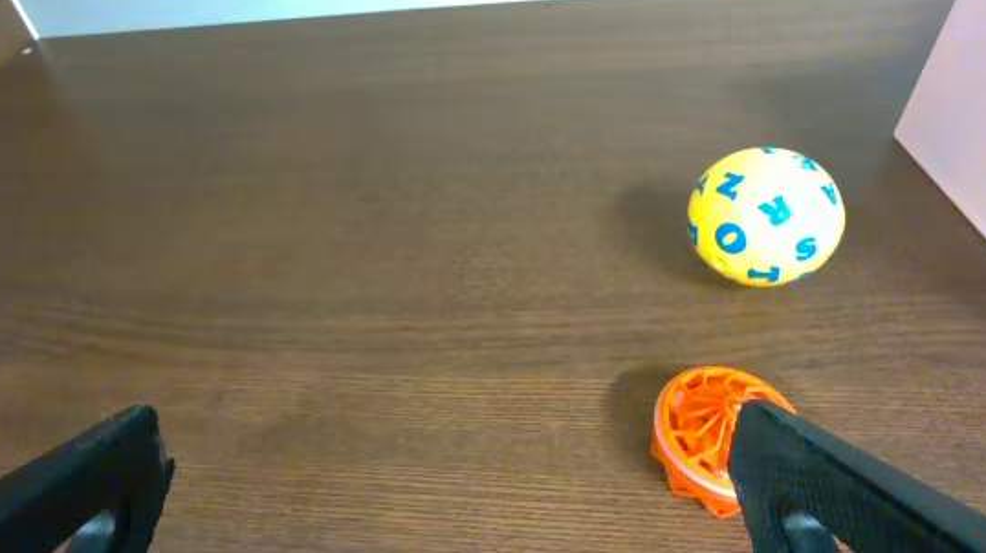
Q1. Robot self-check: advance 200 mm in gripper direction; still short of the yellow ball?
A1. no

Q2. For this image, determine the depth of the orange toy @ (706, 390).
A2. 227 mm

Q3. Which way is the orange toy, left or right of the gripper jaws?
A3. right

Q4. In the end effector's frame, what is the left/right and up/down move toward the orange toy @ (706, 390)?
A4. 96 mm right, 85 mm down

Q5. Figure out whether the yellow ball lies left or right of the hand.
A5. right

